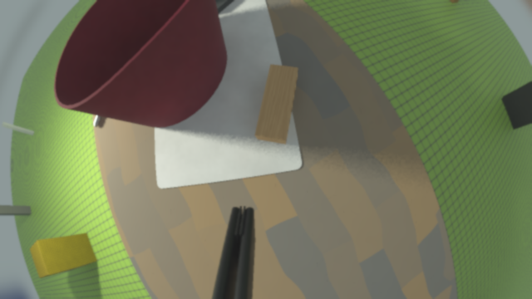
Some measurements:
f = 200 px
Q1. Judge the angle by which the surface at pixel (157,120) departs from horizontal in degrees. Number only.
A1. 82

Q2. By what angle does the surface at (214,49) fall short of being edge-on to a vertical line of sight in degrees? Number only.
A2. 7

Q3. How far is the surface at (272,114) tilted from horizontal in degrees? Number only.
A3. 0

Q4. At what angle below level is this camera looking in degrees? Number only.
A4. 79

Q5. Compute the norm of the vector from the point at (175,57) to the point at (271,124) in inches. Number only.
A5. 5.2

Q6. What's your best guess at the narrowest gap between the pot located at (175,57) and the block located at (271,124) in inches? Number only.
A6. 2.7

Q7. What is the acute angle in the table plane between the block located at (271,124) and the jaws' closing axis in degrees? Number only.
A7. 79

